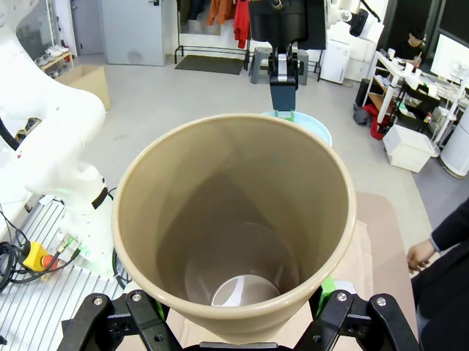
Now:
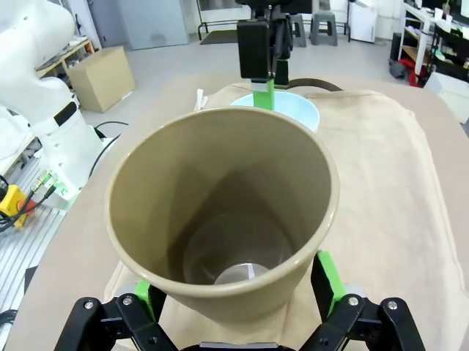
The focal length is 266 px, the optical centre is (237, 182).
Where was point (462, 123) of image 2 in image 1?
[415, 173]
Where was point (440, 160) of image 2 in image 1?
[376, 264]
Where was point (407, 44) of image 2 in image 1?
[374, 92]
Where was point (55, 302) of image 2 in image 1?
out of view
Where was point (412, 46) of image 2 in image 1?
[378, 94]
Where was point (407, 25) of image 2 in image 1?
[376, 73]
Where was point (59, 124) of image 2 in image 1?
[95, 208]
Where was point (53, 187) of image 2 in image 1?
[78, 250]
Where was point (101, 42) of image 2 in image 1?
[78, 50]
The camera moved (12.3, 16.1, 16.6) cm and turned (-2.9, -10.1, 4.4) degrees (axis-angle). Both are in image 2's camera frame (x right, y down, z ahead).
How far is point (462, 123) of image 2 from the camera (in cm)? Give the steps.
Same point in image 1: (415, 173)
Lens distortion: too large to triangulate
Depth ≈ 162.5 cm
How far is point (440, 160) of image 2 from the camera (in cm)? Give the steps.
Same point in image 1: (376, 264)
Lens distortion: too large to triangulate
Depth ≈ 29.5 cm
